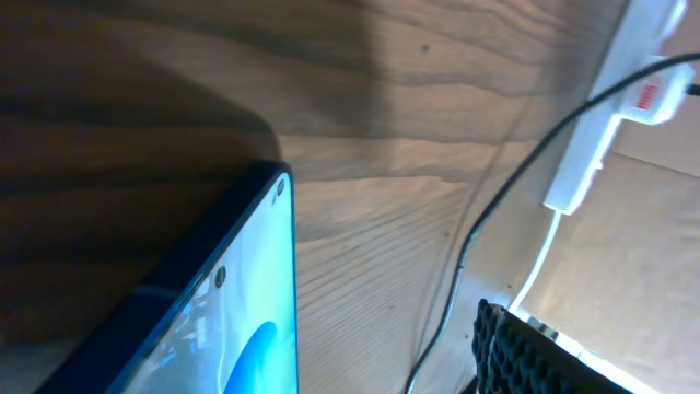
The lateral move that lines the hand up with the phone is 28 mm to the left.
